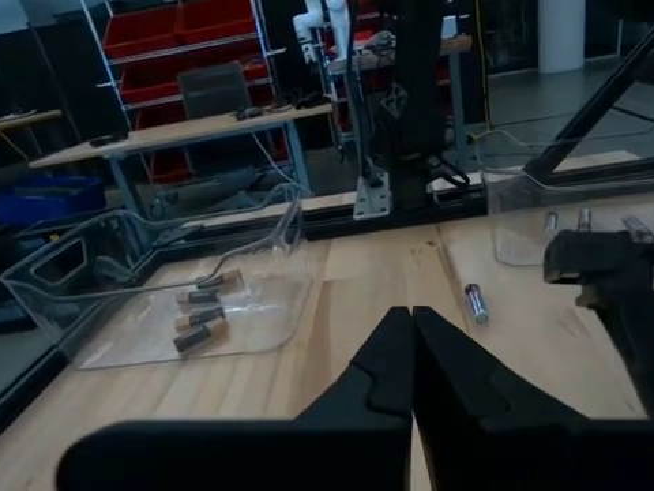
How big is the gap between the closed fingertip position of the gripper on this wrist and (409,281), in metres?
0.355

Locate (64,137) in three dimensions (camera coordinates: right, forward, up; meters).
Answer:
(-2.189, 3.899, 0.910)

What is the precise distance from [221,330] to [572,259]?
0.338 m

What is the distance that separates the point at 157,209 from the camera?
11.297ft

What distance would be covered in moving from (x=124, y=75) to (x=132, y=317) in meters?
3.681

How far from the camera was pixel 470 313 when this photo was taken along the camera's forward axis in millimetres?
384

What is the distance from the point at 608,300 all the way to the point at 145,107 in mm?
3742

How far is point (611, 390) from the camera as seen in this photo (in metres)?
0.273

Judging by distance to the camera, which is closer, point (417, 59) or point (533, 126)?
point (417, 59)

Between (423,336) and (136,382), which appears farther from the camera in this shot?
(136,382)

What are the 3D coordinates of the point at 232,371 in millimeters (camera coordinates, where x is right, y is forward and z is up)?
(-80, 385, -108)

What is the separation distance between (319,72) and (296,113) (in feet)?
0.971

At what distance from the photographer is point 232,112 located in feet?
10.429

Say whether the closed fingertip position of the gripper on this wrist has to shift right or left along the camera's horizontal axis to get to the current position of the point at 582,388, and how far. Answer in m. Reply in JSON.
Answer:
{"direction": "right", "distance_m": 0.152}

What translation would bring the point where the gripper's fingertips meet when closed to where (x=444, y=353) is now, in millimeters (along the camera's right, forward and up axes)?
(1, -32, 1)

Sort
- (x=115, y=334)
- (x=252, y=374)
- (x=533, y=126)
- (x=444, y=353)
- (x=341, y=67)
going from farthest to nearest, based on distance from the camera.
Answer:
1. (x=533, y=126)
2. (x=341, y=67)
3. (x=115, y=334)
4. (x=252, y=374)
5. (x=444, y=353)

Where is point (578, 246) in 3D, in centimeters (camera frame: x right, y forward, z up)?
(11.7, 19.5, 0.0)

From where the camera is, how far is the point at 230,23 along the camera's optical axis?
3.281 meters

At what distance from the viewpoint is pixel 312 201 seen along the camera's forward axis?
74.1 centimetres

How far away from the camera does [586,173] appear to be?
56.2cm

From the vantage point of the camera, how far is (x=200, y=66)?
3430 millimetres

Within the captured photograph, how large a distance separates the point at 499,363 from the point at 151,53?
3838 mm

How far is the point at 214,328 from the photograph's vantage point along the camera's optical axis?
1.431 ft

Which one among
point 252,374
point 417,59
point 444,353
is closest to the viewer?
point 444,353

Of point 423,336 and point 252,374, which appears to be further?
point 252,374

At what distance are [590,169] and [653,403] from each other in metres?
0.470

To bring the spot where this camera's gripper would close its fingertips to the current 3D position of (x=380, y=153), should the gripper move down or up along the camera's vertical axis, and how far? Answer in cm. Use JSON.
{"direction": "up", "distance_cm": 13.7}
